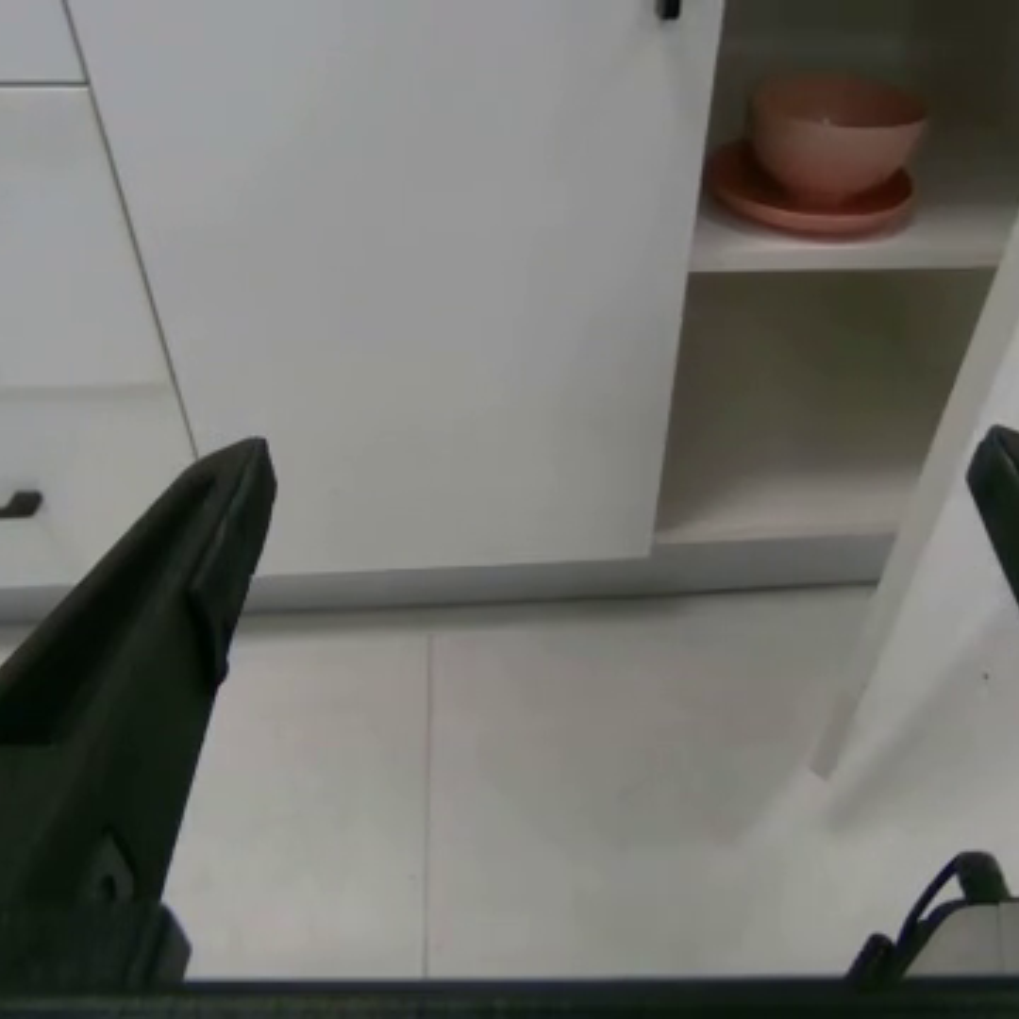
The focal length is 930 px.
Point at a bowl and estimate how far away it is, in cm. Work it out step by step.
Location: (827, 128)
Opposite edges: (751, 140), (918, 140)
Span in pixels = 918 - 751 = 167 px
Actual span ≈ 12.8 cm
Depth = focal length * actual span / span in pixels = 930 * 12.8 / 167 = 71.3 cm
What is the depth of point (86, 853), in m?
0.078
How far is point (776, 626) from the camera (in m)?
0.948
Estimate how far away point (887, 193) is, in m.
0.755
